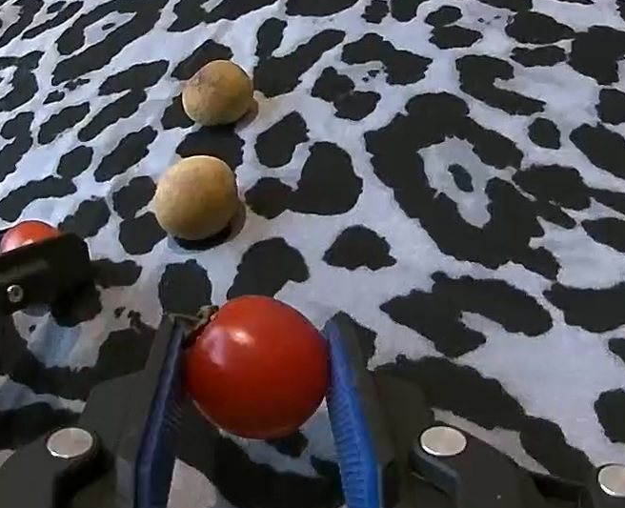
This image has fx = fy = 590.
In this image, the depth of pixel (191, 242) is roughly 196 millimetres.
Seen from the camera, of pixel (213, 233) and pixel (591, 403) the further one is pixel (213, 233).
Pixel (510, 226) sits 173 millimetres from the camera.
